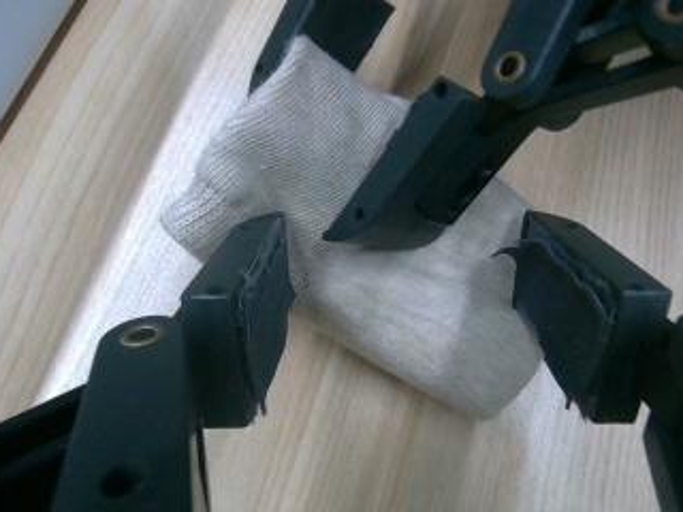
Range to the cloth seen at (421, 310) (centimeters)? 9.7
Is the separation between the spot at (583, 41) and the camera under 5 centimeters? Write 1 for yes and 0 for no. 0
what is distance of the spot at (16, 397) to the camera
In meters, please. 0.118
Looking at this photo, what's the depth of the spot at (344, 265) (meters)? 0.099
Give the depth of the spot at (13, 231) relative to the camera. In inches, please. 5.2
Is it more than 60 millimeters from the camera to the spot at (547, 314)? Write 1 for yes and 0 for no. 1
